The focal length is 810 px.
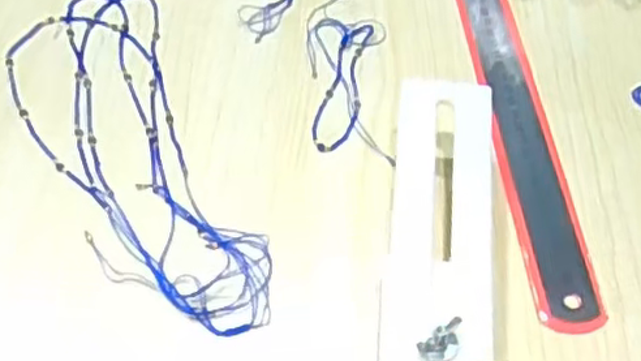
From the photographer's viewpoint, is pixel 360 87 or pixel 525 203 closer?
pixel 525 203

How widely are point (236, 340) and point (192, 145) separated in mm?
118

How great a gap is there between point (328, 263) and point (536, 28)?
226mm

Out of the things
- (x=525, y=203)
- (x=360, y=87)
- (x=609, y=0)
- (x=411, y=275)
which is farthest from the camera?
(x=609, y=0)

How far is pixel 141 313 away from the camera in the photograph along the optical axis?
0.375 meters

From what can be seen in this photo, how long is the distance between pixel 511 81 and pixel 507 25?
49mm

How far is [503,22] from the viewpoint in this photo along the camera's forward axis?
1.675 ft

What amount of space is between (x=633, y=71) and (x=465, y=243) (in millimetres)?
199

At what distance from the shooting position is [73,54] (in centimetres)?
47.3

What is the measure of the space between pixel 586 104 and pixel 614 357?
16.1 cm

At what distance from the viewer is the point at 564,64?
493 millimetres

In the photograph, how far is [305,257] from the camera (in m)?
0.395

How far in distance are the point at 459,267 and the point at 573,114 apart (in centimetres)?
15.4

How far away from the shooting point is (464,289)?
0.359m

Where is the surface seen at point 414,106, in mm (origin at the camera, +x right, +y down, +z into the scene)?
(48, -38, 411)

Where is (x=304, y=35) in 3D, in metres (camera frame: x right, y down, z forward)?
(-0.010, -0.088, 0.493)

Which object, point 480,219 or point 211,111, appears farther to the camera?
point 211,111

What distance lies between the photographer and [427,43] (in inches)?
19.52

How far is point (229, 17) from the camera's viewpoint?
50.1 centimetres

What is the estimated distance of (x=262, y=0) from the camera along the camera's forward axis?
0.511m

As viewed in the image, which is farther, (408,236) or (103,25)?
(103,25)

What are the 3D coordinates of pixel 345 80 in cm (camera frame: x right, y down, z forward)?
(1.5, -5.9, 47.3)

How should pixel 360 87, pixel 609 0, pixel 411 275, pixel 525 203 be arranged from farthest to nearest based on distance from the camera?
1. pixel 609 0
2. pixel 360 87
3. pixel 525 203
4. pixel 411 275
